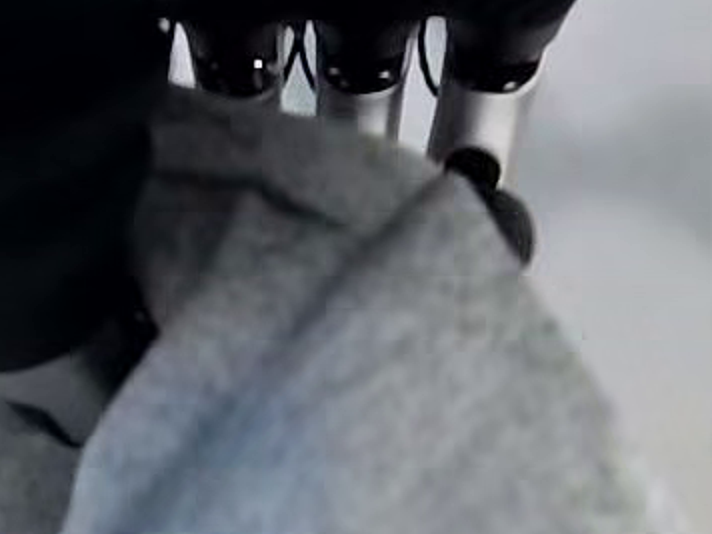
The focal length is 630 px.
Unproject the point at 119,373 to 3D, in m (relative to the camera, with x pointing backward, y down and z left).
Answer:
(-0.090, 0.016, 0.035)

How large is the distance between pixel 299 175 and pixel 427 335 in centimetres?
2.8

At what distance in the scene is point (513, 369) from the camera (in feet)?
0.257

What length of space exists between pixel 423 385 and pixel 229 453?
26 millimetres

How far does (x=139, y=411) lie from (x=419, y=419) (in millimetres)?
36

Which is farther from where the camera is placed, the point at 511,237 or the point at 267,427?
the point at 511,237

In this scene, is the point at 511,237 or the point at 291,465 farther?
the point at 511,237

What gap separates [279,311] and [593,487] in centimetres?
4.2

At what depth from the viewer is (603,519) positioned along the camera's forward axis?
70 mm

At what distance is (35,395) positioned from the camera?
8.8 cm

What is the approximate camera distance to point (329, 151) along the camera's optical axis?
0.292 ft

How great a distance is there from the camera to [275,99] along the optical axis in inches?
4.93

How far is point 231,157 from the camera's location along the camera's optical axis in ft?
0.293

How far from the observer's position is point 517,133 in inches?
5.02

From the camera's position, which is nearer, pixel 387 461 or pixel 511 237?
pixel 387 461

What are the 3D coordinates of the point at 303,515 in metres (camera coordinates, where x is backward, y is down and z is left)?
(-0.070, 0.029, 0.006)

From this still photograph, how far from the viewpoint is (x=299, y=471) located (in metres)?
0.072

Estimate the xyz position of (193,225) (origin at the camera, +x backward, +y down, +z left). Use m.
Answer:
(-0.086, -0.006, 0.022)

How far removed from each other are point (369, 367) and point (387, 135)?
0.237 feet

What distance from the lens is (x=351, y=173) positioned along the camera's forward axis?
0.285 ft

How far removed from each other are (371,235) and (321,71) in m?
0.054
